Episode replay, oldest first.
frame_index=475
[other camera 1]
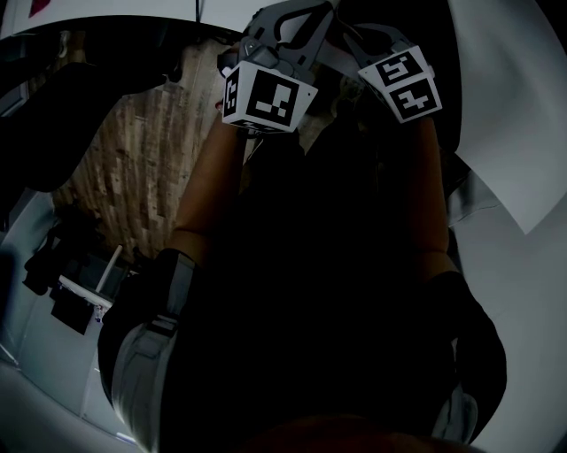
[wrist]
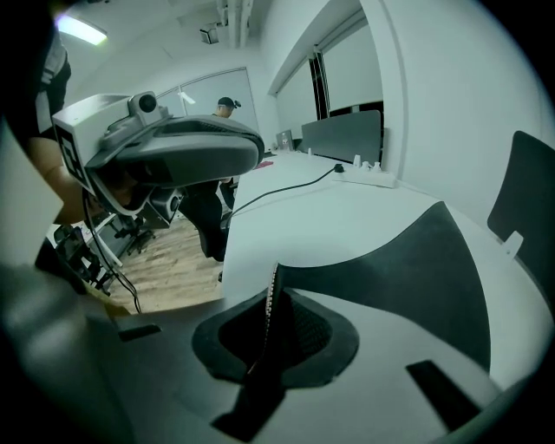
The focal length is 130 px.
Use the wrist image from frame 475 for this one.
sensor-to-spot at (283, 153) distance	132cm
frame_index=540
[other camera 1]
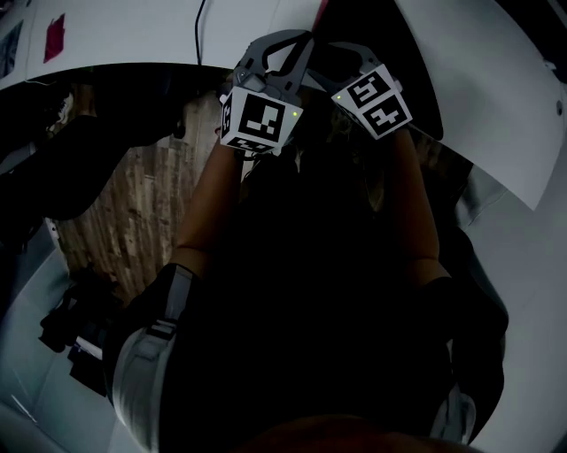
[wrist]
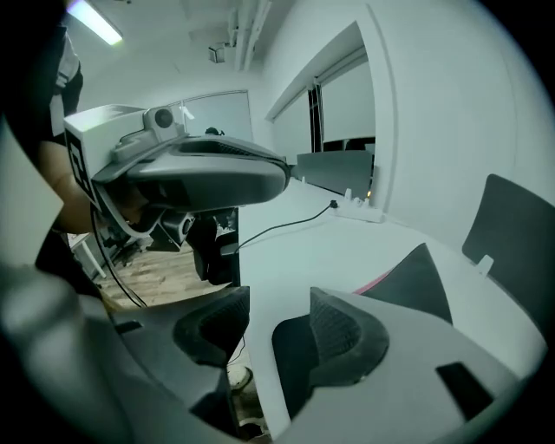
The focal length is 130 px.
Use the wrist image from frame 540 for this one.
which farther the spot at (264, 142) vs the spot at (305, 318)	The spot at (264, 142)
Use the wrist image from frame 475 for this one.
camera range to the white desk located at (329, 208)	30cm
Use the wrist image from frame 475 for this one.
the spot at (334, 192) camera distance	37cm
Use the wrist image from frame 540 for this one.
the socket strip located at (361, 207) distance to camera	48cm
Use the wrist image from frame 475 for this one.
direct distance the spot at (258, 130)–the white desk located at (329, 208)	239cm
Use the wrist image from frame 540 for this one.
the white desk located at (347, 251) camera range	32cm
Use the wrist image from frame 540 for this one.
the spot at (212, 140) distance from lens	12cm
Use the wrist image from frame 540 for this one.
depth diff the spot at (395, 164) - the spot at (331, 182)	-34cm
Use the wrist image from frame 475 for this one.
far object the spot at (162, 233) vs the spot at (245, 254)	The spot at (162, 233)
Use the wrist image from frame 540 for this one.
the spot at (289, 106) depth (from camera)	140cm
